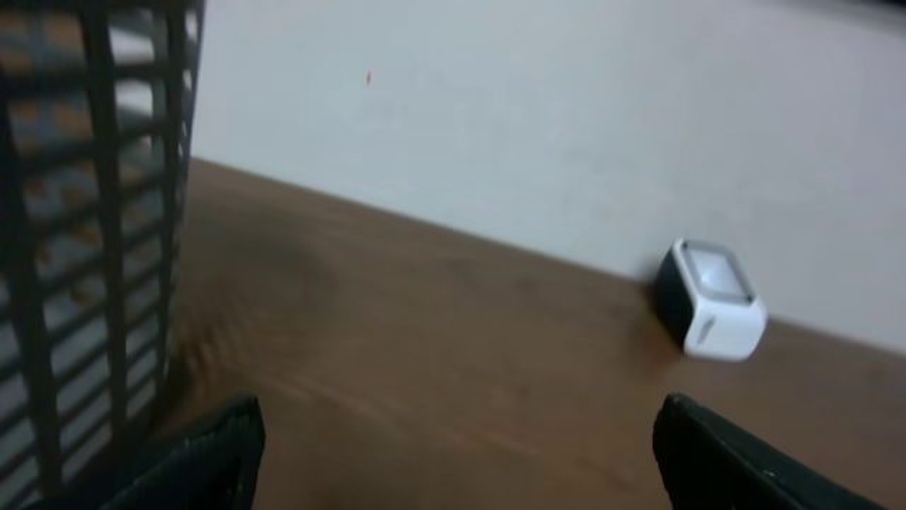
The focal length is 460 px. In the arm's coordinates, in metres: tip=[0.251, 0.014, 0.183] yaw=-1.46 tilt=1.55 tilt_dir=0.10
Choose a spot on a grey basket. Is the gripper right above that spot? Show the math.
Grey basket: at (99, 57)
Going straight down, the gripper lands: below the picture
Error right in the picture ≈ -0.124 m
Error up in the picture ≈ 0.088 m
Picture right, in the arm's axes = (cos(yaw), sin(yaw)) = (cos(-1.46), sin(-1.46)) = (0.111, -0.994)
Picture up, in the arm's axes = (-sin(yaw), cos(yaw)) = (0.994, 0.111)
Move = error right × picture right + error up × picture up = -0.124 × (0.111, -0.994) + 0.088 × (0.994, 0.111) = (0.074, 0.133) m
Goal = tip + move = (0.251, 0.014) + (0.074, 0.133) = (0.325, 0.147) m
Distance to move = √(0.074² + 0.133²) = 0.152 m
Lined up (within 0.02 m)? 0.152 ≥ 0.02, so no
